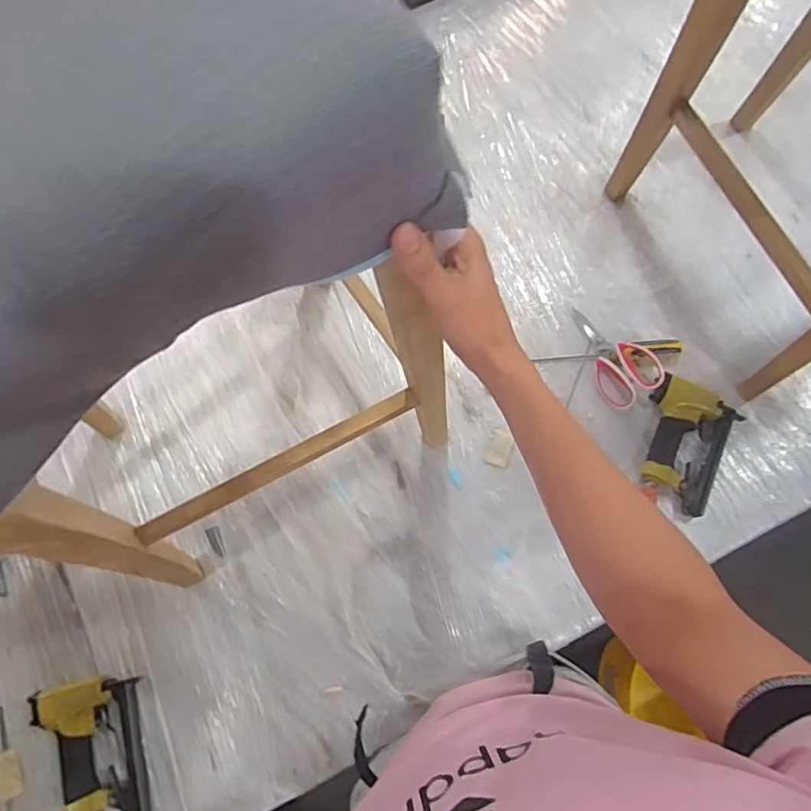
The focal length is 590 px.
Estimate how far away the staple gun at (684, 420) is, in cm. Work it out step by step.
Endpoints: (704, 387), (659, 492)
Actual span ≈ 17.5 cm
Span in pixels = sqrt((704 - 659)^2 + (492 - 387)^2) = 114 px
Depth = focal length * actual span / span in pixels = 590 * 17.5 / 114 = 90.6 cm
